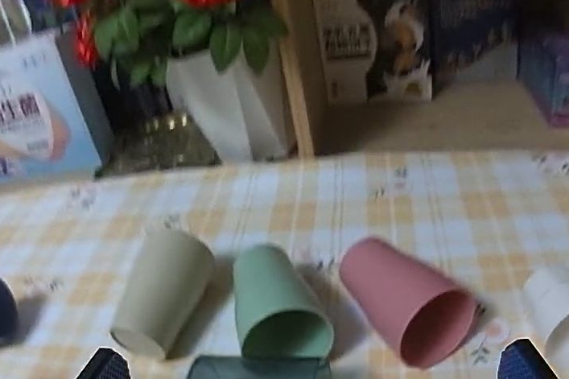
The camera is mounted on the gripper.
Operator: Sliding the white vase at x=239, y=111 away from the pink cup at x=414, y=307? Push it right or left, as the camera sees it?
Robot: left
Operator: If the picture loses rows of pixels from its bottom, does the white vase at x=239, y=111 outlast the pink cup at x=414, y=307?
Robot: yes
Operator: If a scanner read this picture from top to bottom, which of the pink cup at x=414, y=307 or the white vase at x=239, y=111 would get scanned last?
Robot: the pink cup
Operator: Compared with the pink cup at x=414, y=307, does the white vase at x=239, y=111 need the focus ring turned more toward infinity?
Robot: yes
